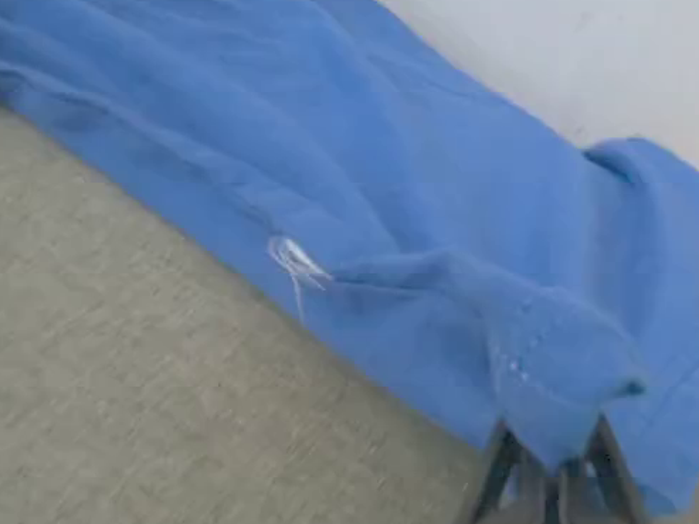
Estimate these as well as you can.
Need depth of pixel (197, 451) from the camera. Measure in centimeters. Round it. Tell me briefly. From the viewpoint of this photo, pixel (197, 451) is 17 centimeters away.
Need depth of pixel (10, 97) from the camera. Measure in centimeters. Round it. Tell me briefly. From the viewpoint of this photo, pixel (10, 97) is 25 centimeters away.
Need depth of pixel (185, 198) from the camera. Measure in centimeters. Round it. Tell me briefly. From the viewpoint of this photo, pixel (185, 198) is 22 centimeters away.
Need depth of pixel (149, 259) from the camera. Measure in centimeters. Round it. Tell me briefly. From the viewpoint of this photo, pixel (149, 259) is 21 centimeters away.
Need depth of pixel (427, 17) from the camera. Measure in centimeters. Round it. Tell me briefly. From the viewpoint of this photo, pixel (427, 17) is 42 centimeters away.
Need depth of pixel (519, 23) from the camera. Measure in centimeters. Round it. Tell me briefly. From the viewpoint of this photo, pixel (519, 23) is 39 centimeters away.
